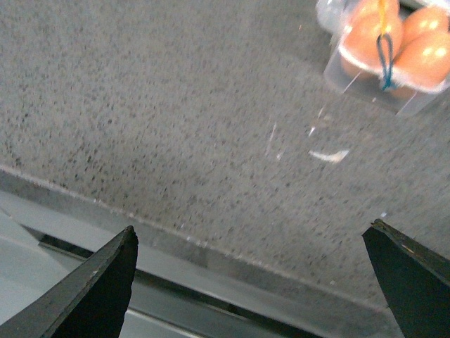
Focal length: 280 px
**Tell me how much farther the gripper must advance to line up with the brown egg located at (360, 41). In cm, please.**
The approach-axis offset between the TCP and the brown egg located at (360, 41) is 17.4 cm.

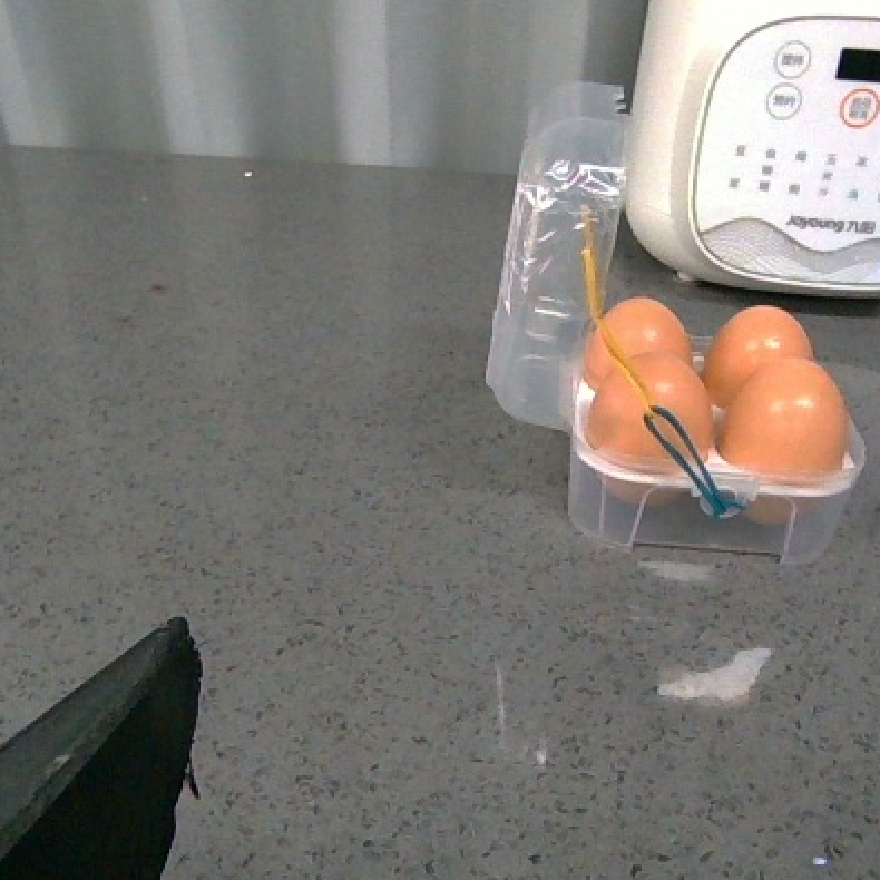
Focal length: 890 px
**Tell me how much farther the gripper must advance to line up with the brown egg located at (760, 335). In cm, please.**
The approach-axis offset between the TCP and the brown egg located at (760, 335) is 23.4 cm.

